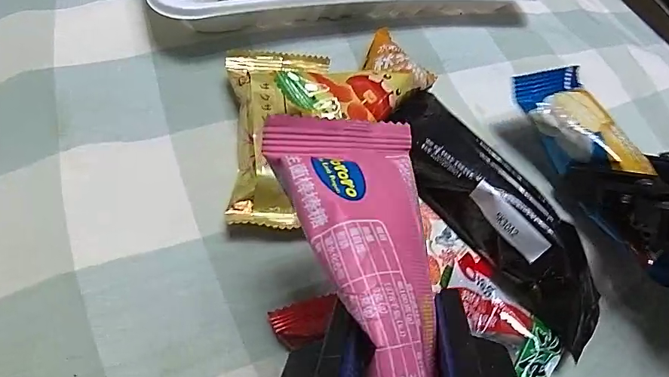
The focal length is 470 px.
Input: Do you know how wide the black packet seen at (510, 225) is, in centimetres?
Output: about 3.9 cm
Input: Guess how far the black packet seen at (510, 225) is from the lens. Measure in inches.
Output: about 7.9 in
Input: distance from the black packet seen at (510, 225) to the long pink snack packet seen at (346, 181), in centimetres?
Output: about 10.7 cm
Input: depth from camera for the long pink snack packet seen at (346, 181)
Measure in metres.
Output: about 0.114 m
